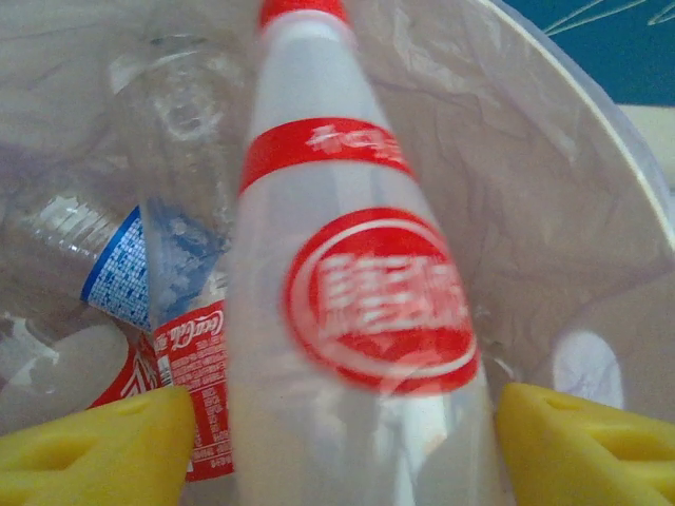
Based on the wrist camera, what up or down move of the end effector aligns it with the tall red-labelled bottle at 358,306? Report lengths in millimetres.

Just 32 millimetres up.

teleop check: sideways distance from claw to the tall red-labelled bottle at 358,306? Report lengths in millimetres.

Best guess: 2 millimetres to the right.

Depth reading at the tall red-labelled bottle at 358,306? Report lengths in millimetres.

Around 72 millimetres.

